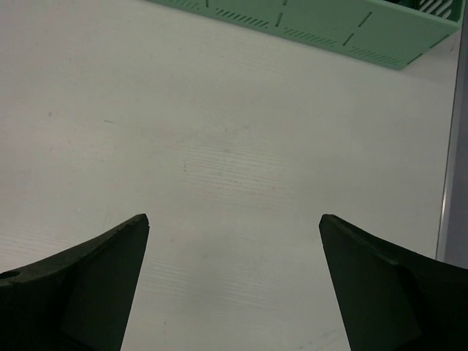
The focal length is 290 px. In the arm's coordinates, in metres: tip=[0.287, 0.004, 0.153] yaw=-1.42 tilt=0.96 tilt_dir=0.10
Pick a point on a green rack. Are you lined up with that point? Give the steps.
Green rack: at (384, 33)
Spot straight below the gripper: (223, 216)
Offset right in the picture ≈ 0.162 m
Offset up in the picture ≈ 0.185 m
Picture right, in the arm's axes = (cos(yaw), sin(yaw)) = (cos(-1.42), sin(-1.42)) = (0.150, -0.989)
Picture up, in the arm's axes = (-sin(yaw), cos(yaw)) = (0.989, 0.150)
Move = offset right × picture right + offset up × picture up = 0.162 × (0.150, -0.989) + 0.185 × (0.989, 0.150) = (0.207, -0.132) m
Goal = tip + move = (0.287, 0.004) + (0.207, -0.132) = (0.494, -0.128) m
Length of the move = √(0.207² + (-0.132)²) = 0.246 m
Lined up (within 0.02 m)? 0.246 ≥ 0.02, so no
